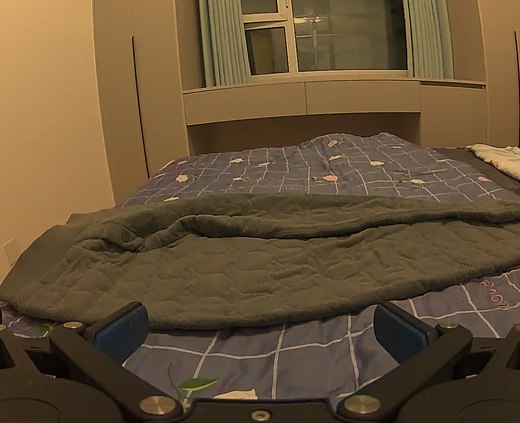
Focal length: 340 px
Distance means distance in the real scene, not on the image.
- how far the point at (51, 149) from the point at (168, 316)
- 1.55 meters
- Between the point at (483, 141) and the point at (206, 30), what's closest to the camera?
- The point at (483, 141)
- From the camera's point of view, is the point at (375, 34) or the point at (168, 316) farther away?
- The point at (375, 34)
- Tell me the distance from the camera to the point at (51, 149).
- 1.49 meters
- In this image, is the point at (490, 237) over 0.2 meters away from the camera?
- Yes
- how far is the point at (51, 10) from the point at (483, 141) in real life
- 2.60 meters
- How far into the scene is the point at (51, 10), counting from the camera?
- 1.36 meters
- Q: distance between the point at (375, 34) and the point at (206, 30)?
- 1.33 meters
